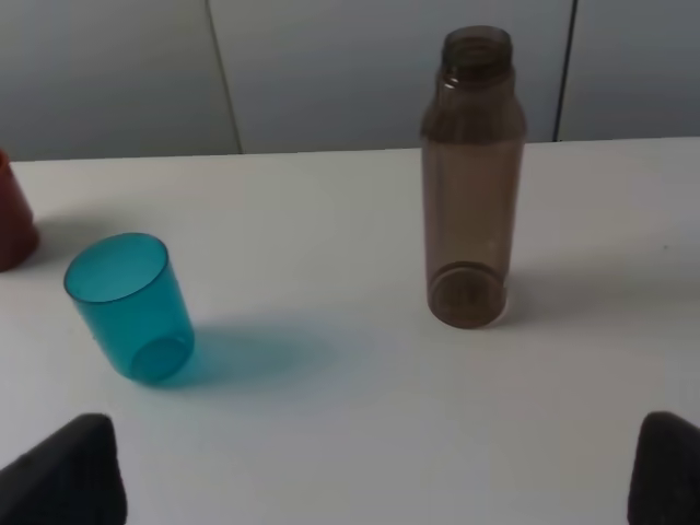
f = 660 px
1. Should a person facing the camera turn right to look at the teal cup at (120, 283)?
Yes.
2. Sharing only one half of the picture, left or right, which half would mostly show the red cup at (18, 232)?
Left.
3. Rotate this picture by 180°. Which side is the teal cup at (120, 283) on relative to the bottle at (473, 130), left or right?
Right.
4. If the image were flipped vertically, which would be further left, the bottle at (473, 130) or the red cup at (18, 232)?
The red cup.
